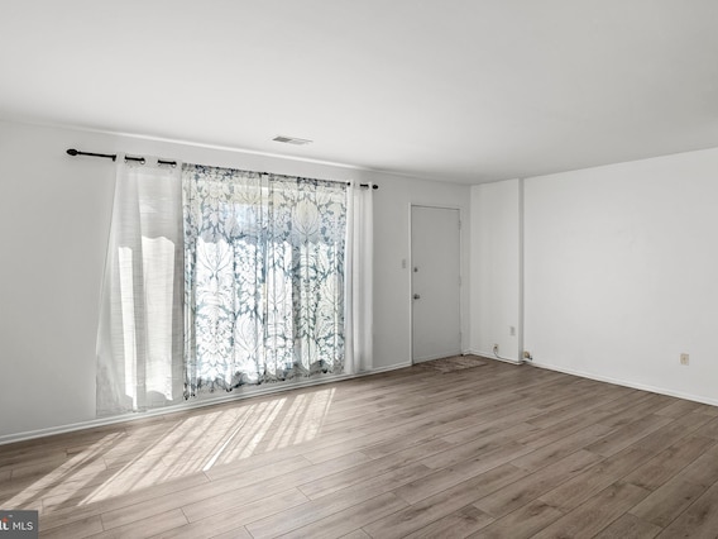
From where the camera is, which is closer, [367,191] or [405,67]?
[405,67]

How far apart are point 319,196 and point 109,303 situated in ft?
7.64

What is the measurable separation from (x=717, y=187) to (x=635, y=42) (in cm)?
297

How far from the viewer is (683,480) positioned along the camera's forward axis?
2.82 meters

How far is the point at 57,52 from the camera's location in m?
2.24

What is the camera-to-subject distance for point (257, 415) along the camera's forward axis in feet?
13.1

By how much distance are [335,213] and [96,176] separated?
2.37 meters

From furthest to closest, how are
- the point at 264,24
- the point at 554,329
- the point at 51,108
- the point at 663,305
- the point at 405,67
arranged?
the point at 554,329, the point at 663,305, the point at 51,108, the point at 405,67, the point at 264,24

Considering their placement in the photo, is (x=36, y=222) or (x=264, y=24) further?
(x=36, y=222)

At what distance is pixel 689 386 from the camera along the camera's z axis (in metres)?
4.46

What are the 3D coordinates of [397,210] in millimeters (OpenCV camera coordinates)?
(494, -755, 5661)

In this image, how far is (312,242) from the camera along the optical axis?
4847mm

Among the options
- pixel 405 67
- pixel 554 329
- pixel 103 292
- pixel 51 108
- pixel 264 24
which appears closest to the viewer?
pixel 264 24

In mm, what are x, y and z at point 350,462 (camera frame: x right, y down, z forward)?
(-58, 1344, 3070)

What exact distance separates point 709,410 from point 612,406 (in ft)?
2.79

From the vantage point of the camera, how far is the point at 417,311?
5933 mm

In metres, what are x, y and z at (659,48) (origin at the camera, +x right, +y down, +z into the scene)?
(1.50, -1.10, 2.22)

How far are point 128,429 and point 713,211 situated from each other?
569 cm

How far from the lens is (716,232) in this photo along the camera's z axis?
14.0 feet

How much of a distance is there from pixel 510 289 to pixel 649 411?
7.56 ft

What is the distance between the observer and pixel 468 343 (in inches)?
258

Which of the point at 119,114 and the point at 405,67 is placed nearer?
the point at 405,67

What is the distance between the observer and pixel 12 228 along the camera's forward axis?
3356mm
